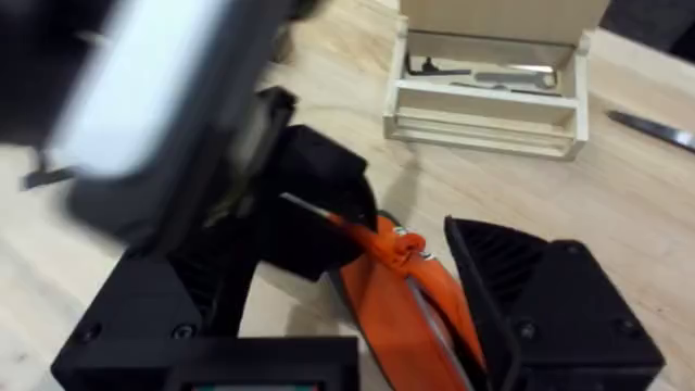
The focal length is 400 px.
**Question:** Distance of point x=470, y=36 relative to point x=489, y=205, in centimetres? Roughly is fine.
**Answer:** 17 cm

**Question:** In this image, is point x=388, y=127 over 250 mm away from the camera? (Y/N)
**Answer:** Y

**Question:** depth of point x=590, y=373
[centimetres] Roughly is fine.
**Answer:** 10 cm

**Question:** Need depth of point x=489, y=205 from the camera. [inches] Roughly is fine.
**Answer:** 15 in

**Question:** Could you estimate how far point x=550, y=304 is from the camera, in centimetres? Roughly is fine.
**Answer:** 12 cm

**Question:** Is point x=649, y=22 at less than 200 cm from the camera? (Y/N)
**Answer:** Y

